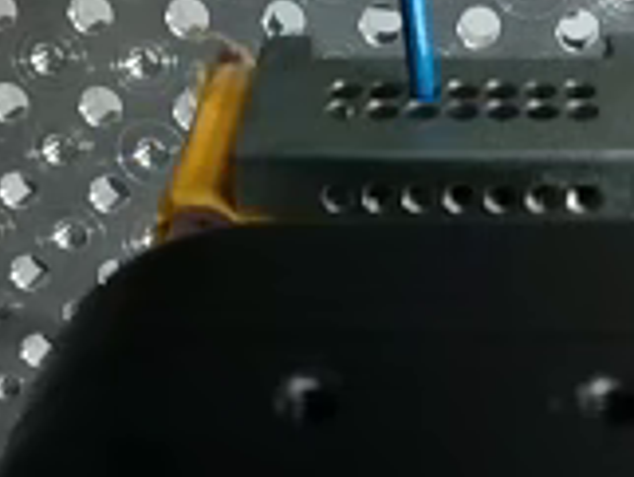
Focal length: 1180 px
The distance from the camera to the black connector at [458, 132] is 112 mm.
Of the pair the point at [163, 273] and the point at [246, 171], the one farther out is the point at [246, 171].
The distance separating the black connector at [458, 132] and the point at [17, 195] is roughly 177 mm.
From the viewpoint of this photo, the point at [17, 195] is 270 mm away.
